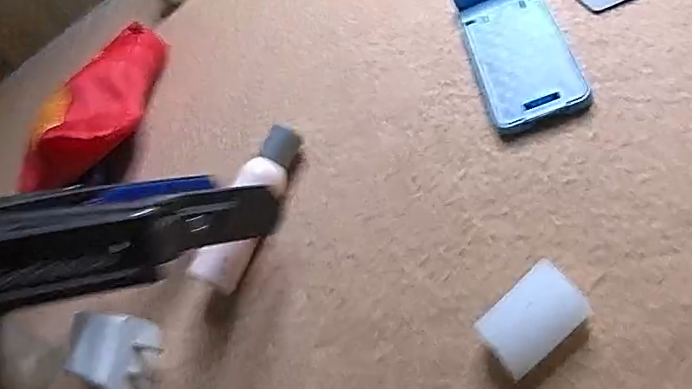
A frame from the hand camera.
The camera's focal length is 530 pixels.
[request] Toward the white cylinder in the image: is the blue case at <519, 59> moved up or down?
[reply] down
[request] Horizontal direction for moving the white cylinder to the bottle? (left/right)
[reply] left
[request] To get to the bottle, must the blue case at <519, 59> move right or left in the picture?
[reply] left
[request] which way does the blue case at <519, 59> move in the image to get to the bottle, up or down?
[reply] down
